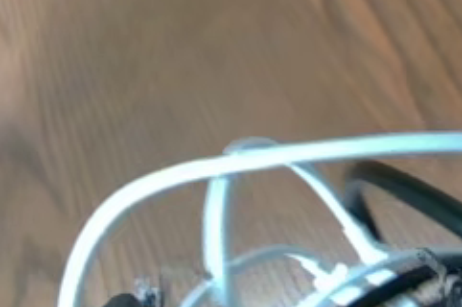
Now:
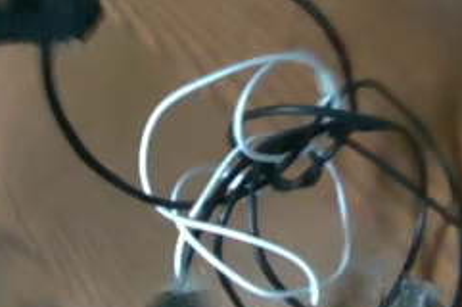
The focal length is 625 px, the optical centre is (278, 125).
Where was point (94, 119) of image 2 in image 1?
[152, 11]
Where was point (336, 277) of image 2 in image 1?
out of view
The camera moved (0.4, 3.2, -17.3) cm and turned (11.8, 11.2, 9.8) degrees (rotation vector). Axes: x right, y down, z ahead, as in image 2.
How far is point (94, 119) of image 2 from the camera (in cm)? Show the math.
In image 1: (152, 11)
Lens distortion: small
Without the rotation = (152, 11) rotated by (-11.8, -11.2, -9.8) degrees = (13, 173)
Parallax in x = 13 - 94 = -81 px
Pixels from centre = 13 - 278 = -265 px
Depth = (focal length * move right - pixels from centre * move ahead) / parallax = (625 * 0.4 - (-265) * (-17.3)) / (-81) = (250 - 4584.5) / (-81) = -4334.5 / (-81) = 53.5 cm
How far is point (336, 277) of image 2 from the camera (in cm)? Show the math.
In image 1: out of view, so can't triangulate
Depth: about 39.4 cm
